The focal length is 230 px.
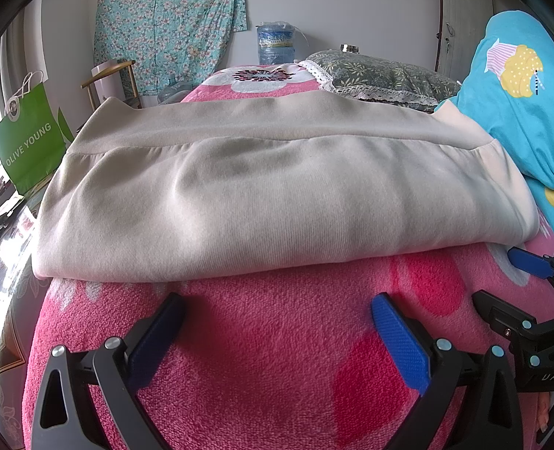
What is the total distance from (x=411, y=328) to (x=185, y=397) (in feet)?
0.296

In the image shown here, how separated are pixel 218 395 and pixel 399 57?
2.131 m

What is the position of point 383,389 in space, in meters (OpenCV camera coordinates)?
(0.044, 0.066, 0.067)

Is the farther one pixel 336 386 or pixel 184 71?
pixel 184 71

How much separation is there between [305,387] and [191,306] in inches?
2.36

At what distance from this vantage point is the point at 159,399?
0.062 metres

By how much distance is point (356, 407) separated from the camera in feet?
0.208

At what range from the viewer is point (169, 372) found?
0.234ft

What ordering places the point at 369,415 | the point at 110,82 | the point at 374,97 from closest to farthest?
1. the point at 369,415
2. the point at 374,97
3. the point at 110,82

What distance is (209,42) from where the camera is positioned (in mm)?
1245

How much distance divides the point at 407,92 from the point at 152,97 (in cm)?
193.5

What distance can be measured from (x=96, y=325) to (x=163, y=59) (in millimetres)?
1988

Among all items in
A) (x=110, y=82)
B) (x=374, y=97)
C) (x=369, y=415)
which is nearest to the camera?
(x=369, y=415)

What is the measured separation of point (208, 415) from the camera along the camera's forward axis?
6.1 cm

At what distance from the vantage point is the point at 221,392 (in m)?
0.068

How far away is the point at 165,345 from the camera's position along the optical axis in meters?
0.071

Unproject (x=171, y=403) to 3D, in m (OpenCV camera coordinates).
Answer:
(-0.042, 0.070, 0.062)

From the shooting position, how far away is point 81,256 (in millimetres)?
88

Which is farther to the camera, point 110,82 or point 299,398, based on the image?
point 110,82

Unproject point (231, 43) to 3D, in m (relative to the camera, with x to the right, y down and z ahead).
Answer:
(-0.335, -1.358, 1.281)

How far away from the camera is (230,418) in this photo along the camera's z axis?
6.1 centimetres

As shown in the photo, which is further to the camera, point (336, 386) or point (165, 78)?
point (165, 78)

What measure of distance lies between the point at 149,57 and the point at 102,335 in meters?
2.039
